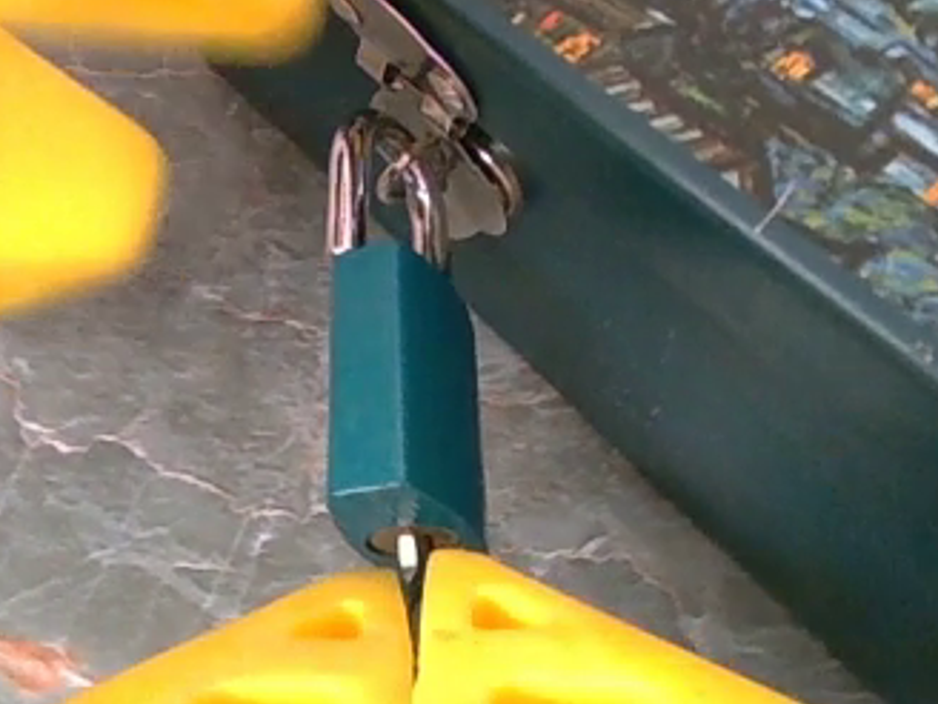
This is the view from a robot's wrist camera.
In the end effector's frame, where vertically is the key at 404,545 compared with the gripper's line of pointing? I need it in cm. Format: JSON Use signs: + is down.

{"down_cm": -0.3}

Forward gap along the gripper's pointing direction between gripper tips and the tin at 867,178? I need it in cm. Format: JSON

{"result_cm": 0.7}

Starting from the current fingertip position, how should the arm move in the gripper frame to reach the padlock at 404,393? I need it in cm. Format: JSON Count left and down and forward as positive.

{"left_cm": 0.2, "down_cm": -1.3, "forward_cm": 1.3}

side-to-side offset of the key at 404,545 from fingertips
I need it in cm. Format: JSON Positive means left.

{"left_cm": 0.2}

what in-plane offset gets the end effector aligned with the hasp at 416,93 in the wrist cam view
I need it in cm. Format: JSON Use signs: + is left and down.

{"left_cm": 0.1, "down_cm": -3.2}

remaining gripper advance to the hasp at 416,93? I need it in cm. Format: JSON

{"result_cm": 3.9}

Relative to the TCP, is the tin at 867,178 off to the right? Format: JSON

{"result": true}

